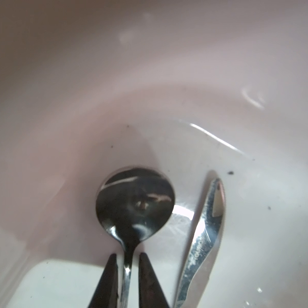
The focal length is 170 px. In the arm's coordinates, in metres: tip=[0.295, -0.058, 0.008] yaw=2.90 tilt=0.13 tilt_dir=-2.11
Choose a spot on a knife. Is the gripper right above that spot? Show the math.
Knife: at (207, 226)
Where the gripper would land: (128, 260)
Gap right in the picture: about 0.040 m
Gap up in the picture: about 0.020 m
Picture right, in the arm's axes = (cos(yaw), sin(yaw)) = (cos(2.90), sin(2.90)) = (-0.971, 0.239)
Picture up, in the arm's axes = (-sin(yaw), cos(yaw)) = (-0.239, -0.971)
Move = gap right * picture right + gap up * picture up = 0.040 * (-0.971, 0.239) + 0.020 * (-0.239, -0.971) = (-0.044, -0.010) m
Goal = tip + move = (0.295, -0.058) + (-0.044, -0.010) = (0.251, -0.068) m
Distance to move = sqrt((-0.044)^2 + (-0.010)^2) = 0.045 m
Lined up (within 0.02 m)? 0.045 >= 0.02, so no
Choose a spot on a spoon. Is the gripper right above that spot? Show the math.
Spoon: at (134, 203)
Where the gripper would land: (128, 260)
Gap right in the picture: about 0.003 m
Gap up in the picture: about 0.035 m
Picture right, in the arm's axes = (cos(yaw), sin(yaw)) = (cos(2.90), sin(2.90)) = (-0.971, 0.239)
Picture up, in the arm's axes = (-sin(yaw), cos(yaw)) = (-0.239, -0.971)
Move = gap right * picture right + gap up * picture up = 0.003 * (-0.971, 0.239) + 0.035 * (-0.239, -0.971) = (-0.011, -0.033) m
Goal = tip + move = (0.295, -0.058) + (-0.011, -0.033) = (0.284, -0.091) m
Distance to move = sqrt((-0.011)^2 + (-0.033)^2) = 0.035 m
Lined up (within 0.02 m)? 0.035 >= 0.02, so no
